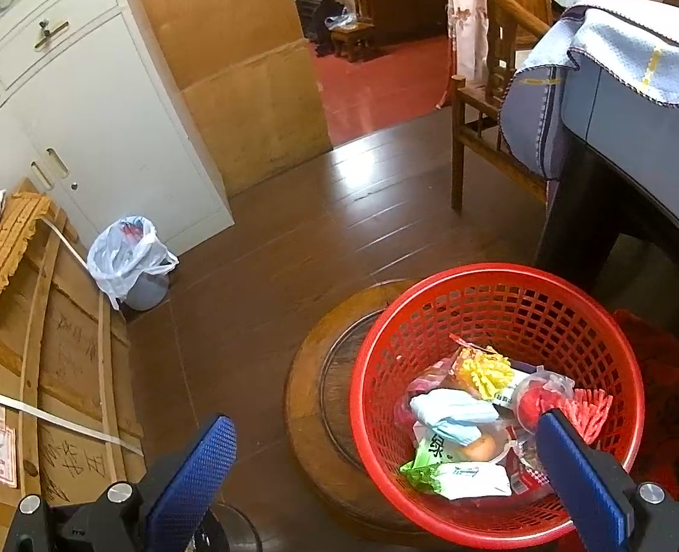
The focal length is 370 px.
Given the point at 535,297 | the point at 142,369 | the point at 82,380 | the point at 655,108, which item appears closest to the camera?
the point at 655,108

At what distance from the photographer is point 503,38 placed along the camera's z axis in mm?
567

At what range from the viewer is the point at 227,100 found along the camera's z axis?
131.1cm

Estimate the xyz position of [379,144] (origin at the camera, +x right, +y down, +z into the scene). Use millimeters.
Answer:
(155, -555, 1489)

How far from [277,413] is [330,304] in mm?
324

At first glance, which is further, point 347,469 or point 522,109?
point 347,469

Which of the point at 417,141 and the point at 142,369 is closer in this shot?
the point at 142,369

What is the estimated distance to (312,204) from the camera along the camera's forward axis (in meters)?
1.297

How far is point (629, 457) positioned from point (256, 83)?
1546mm

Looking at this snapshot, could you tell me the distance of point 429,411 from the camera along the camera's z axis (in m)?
0.241

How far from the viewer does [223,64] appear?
1203 millimetres

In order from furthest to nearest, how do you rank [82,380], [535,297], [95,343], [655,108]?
1. [95,343]
2. [82,380]
3. [535,297]
4. [655,108]

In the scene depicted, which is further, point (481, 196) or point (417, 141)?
point (417, 141)

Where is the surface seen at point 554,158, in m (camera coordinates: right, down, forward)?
(0.196, -0.116, 0.292)

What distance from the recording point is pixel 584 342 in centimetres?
24.6

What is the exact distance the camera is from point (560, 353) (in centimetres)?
27.6

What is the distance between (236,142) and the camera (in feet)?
4.731

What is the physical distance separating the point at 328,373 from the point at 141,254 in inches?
30.81

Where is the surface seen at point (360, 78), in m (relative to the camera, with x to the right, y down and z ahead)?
(0.106, -1.361, 2.293)

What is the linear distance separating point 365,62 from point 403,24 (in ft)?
2.286

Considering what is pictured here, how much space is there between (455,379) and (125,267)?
982mm

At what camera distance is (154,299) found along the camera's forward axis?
1102 millimetres

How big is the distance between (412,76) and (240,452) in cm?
232.0
